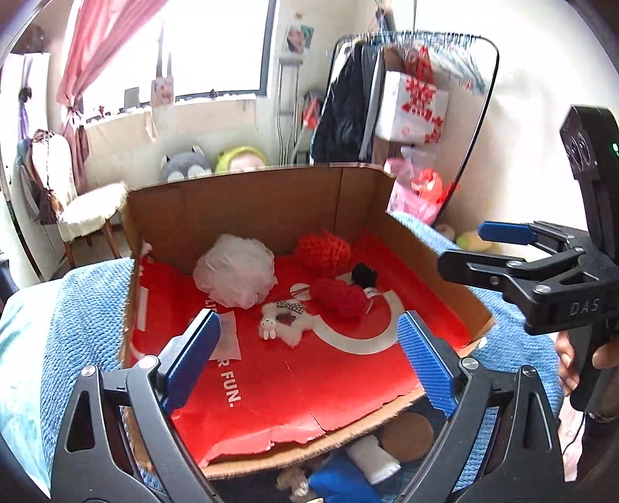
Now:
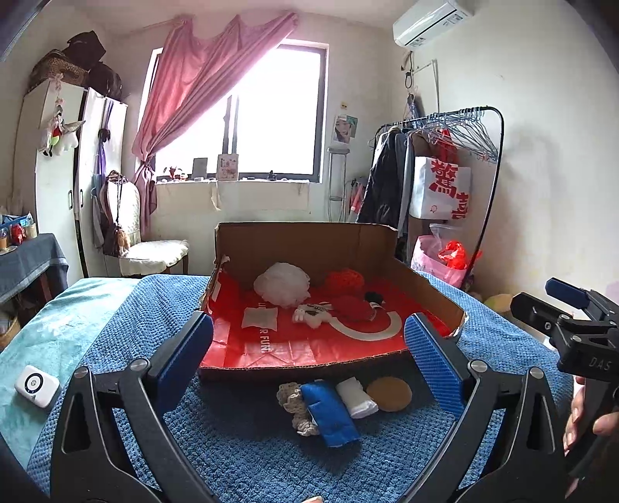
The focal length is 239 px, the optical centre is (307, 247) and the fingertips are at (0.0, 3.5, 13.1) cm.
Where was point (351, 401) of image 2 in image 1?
[368, 466]
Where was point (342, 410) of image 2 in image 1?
[362, 484]
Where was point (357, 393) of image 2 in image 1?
[374, 455]
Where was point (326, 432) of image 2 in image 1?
out of view
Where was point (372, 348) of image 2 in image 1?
[376, 369]
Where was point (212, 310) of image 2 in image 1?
[143, 349]
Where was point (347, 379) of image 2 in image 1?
[360, 439]
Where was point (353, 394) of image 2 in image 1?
[371, 457]
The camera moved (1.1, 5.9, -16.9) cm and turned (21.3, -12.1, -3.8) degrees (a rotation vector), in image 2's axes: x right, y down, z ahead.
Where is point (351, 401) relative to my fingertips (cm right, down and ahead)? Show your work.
Same point in image 1: (368, 466)
Lens distortion: too large to triangulate
Estimated depth ≈ 21.2 cm
Right of the camera ≈ 4.6 cm
Down from the camera ≈ 16.3 cm
Offset = (right, down, depth) − fingertips = (4.6, 16.3, 21.2) − (0.0, 3.5, 13.1) = (4.6, 12.8, 8.1) cm
If I closed now, would that point be between the fingertips? no
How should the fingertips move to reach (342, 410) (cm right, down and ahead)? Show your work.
Same point in image 1: (362, 484)
Lens distortion: too large to triangulate
Estimated depth ≈ 19.5 cm
Right of the camera ≈ 3.5 cm
Down from the camera ≈ 16.2 cm
Offset = (right, down, depth) − fingertips = (3.5, 16.2, 19.5) − (0.0, 3.5, 13.1) = (3.5, 12.7, 6.4) cm
If I closed now, would that point be between the fingertips? no
